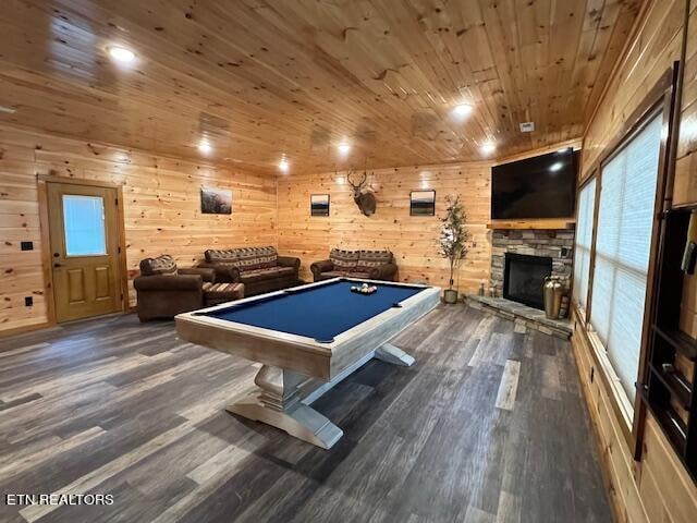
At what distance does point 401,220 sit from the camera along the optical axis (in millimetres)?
6996

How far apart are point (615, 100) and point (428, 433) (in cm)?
271

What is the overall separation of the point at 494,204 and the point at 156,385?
5302 millimetres

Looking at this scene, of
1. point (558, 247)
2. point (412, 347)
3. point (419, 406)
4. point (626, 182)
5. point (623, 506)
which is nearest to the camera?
point (623, 506)

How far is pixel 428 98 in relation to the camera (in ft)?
10.4

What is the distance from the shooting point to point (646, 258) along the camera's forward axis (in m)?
1.74

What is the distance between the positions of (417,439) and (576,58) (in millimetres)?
2837

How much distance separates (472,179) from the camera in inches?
247

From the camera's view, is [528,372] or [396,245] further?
[396,245]

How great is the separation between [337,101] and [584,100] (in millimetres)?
2305

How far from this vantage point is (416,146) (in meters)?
5.11

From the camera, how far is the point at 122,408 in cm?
266

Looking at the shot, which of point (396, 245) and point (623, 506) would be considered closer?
point (623, 506)

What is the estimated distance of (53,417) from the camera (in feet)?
8.24

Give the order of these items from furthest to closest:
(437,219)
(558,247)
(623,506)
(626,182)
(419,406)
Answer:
(437,219), (558,247), (419,406), (626,182), (623,506)

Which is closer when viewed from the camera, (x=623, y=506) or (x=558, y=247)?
(x=623, y=506)

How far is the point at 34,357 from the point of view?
360 centimetres

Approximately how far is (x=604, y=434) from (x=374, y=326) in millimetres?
1547

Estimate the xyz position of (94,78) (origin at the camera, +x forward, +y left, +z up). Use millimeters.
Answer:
(2828, 2056, 1475)

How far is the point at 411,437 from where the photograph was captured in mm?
2346

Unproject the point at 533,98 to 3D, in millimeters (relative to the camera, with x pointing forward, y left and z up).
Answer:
(3213, -1696, 1496)

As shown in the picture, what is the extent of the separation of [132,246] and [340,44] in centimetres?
481

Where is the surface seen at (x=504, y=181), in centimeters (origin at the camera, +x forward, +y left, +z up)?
(559, -250, 128)
